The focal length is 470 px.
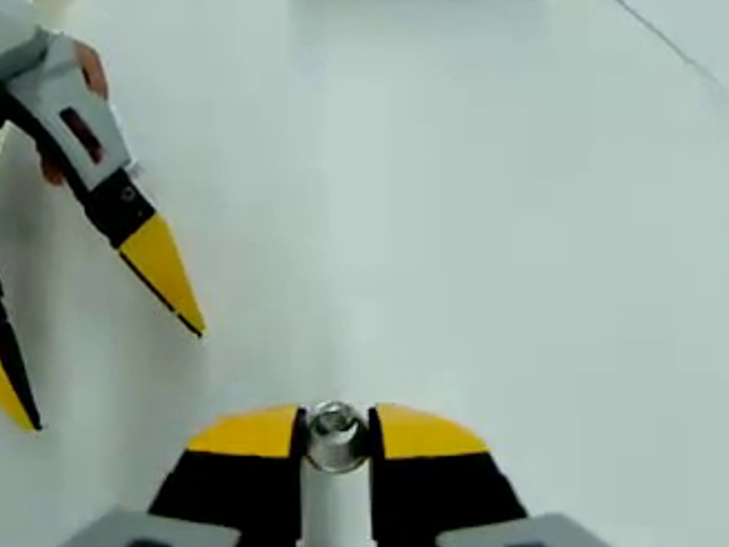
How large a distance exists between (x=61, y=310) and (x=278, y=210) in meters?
0.132

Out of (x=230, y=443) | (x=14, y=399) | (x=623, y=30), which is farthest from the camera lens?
(x=623, y=30)

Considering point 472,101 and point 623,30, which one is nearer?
point 472,101

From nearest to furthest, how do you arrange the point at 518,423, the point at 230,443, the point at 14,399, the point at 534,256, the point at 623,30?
the point at 230,443
the point at 14,399
the point at 518,423
the point at 534,256
the point at 623,30

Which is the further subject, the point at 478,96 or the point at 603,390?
the point at 478,96

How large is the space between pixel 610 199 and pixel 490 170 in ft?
0.303

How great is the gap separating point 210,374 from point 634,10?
0.513 metres

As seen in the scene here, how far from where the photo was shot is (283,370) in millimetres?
222

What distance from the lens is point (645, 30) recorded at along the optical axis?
1.217 ft

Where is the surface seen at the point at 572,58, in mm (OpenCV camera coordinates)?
(175, -169, 330)

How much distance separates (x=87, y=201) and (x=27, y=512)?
169 mm

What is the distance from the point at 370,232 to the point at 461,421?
111 mm

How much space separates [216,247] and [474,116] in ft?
0.601

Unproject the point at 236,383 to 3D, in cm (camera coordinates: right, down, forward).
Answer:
(-6.0, 5.4, 21.6)

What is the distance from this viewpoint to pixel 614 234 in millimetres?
278

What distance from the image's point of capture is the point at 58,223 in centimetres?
22.3

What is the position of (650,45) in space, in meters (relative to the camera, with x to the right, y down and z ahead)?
(0.290, -0.210, 0.362)

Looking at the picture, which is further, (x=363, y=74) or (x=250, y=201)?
(x=363, y=74)

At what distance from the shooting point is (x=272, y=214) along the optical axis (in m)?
0.247

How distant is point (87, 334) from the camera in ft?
0.685

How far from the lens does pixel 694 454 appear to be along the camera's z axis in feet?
0.775

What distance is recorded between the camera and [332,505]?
204 millimetres

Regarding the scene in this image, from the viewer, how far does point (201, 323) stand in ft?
0.571
